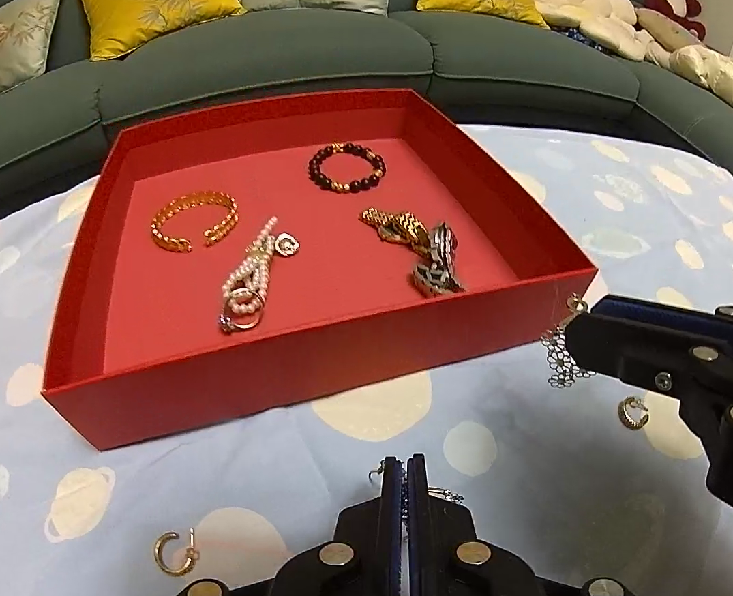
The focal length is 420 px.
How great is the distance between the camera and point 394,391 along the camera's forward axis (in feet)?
0.608

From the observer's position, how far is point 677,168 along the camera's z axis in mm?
437

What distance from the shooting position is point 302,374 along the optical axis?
162 millimetres

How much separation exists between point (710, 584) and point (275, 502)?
0.205 metres

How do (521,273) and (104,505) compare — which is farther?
(521,273)

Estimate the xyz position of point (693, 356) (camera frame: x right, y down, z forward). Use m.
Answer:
(0.078, 0.011, 0.079)

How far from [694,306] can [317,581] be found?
311mm

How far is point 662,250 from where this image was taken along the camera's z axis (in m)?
0.286

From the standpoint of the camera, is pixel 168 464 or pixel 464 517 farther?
pixel 168 464

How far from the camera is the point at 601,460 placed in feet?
0.530

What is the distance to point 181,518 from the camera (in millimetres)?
139

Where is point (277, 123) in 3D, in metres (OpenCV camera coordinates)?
(-0.074, -0.144, 0.321)

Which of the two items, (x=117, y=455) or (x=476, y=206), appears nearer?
(x=117, y=455)

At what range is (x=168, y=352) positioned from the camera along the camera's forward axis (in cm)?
19.3

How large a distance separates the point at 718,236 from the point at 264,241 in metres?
0.430

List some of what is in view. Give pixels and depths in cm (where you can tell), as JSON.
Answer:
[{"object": "bench", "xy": [63, 454], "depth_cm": 15.2}, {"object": "silver earring", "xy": [451, 496]}, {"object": "red tray", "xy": [295, 365], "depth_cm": 15.7}]

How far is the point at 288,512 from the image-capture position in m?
0.145

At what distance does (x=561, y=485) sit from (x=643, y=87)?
4.402ft
